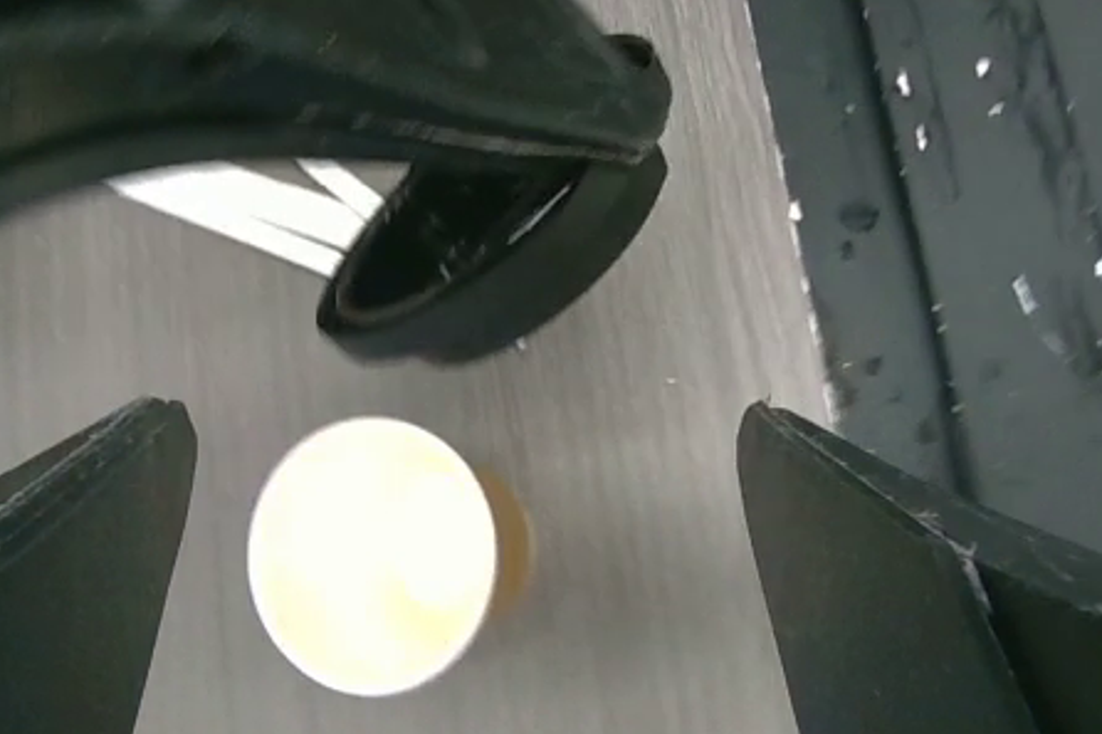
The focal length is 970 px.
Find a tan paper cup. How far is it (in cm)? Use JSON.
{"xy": [389, 549], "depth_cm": 33.0}
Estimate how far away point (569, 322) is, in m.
0.40
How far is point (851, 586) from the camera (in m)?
0.11
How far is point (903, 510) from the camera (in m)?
0.10
